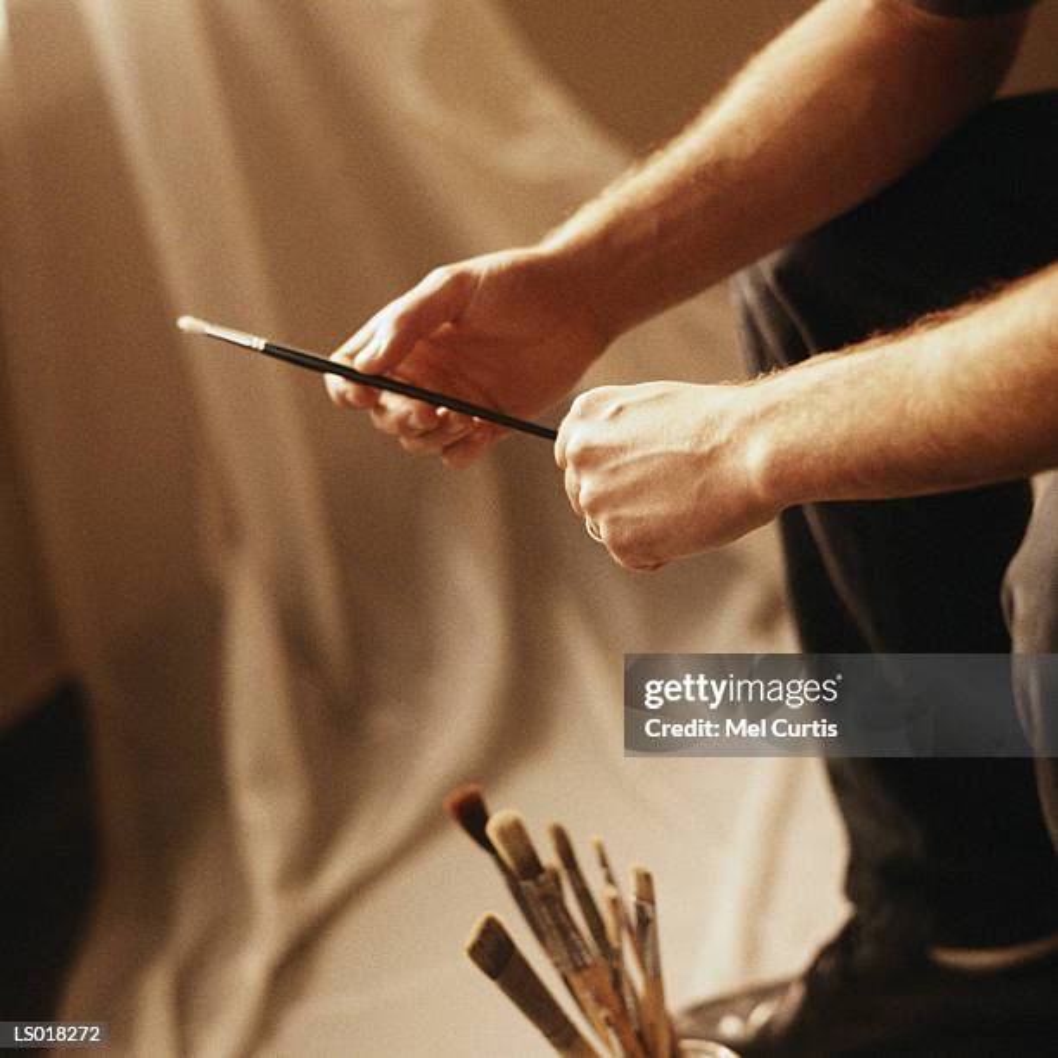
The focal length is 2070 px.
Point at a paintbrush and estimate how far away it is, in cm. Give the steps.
Position in the image: (360, 376)
Edges: (177, 320), (557, 434)
Apparent span = √((557 - 177)² + (434 - 320)²) = 397 px
True span ≈ 19.5 cm
Depth = focal length × true span / apparent span = 2070 × 19.5 / 397 = 101.7 cm
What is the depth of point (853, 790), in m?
1.183
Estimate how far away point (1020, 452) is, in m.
0.864
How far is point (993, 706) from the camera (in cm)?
110.8
